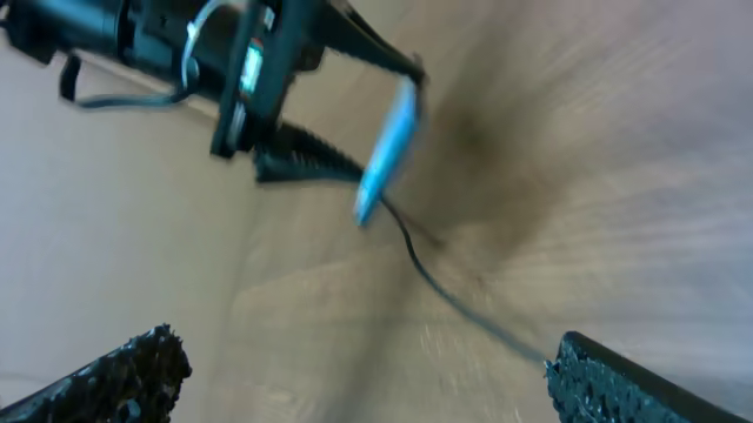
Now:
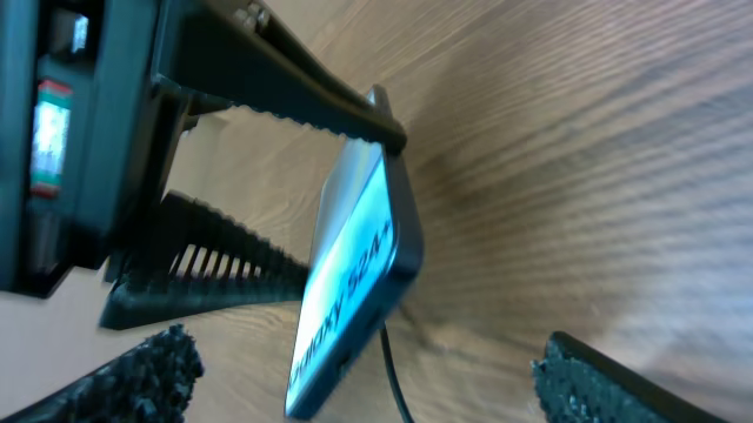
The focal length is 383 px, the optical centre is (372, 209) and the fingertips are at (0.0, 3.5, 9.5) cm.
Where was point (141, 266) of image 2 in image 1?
[273, 152]
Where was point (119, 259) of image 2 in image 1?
[260, 146]
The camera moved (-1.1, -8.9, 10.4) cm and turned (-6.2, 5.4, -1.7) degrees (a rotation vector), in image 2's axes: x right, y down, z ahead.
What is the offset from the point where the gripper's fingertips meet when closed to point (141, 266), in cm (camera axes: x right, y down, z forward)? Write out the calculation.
In image 1: (273, 152)
Lens distortion: small
Without the rotation = (273, 152) rotated by (6.2, -5.4, 1.7) degrees = (233, 103)
Parallax in y = 103 - 266 = -163 px
Pixels from centre = 103 - 209 = -106 px
Depth = (focal length * move down - pixels from centre * move ahead) / parallax = (383 * (-8.9) - (-106) * 10.4) / (-163) = (-3408.7 - (-1102.4)) / (-163) = -2306.3 / (-163) = 14.1 cm
Right of the camera = (x - centre x) * depth / focal length = (141 - 372) * 14.1 / 383 = -8.5 cm
Down from the camera = (y - centre y) * depth / focal length = (266 - 209) * 14.1 / 383 = 2.1 cm
From the fingertips = (right, down, depth) - fingertips = (-8.5, 2.1, 14.1) - (0.0, 3.5, 9.5) = (-8.5, -1.4, 4.6) cm
Is that point where the fingertips would close? no
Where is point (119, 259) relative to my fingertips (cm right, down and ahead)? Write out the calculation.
In image 1: (260, 146)
Lens distortion: small
Without the rotation = (260, 146) rotated by (6.2, -5.4, 1.7) degrees = (219, 96)
Parallax in y = 96 - 259 = -163 px
Pixels from centre = 96 - 209 = -113 px
Depth = (focal length * move down - pixels from centre * move ahead) / parallax = (383 * (-8.9) - (-113) * 10.4) / (-163) = (-3408.7 - (-1175.2)) / (-163) = -2233.5 / (-163) = 13.7 cm
Right of the camera ≈ -9.2 cm
Down from the camera ≈ 1.8 cm
From the fingertips = (right, down, depth) - fingertips = (-9.2, 1.8, 13.7) - (0.0, 3.5, 9.5) = (-9.2, -1.7, 4.2) cm
Is that point where the fingertips would close? no
